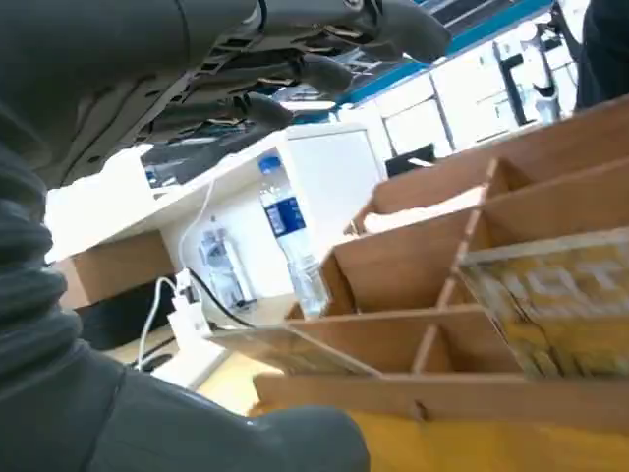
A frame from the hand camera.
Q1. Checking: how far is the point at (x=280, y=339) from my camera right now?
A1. Roughly 15 centimetres

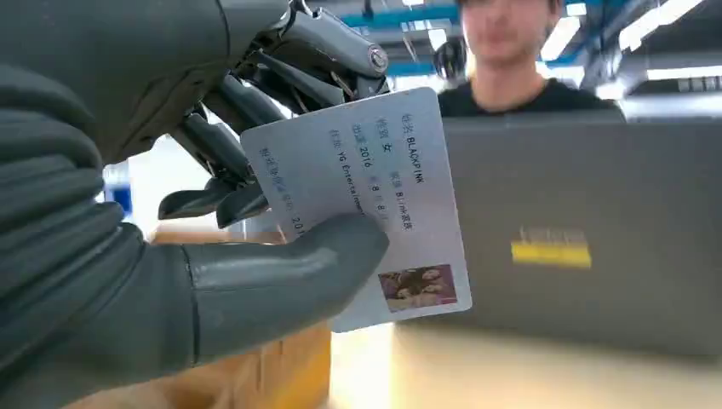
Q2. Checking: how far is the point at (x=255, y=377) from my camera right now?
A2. Roughly 24 centimetres

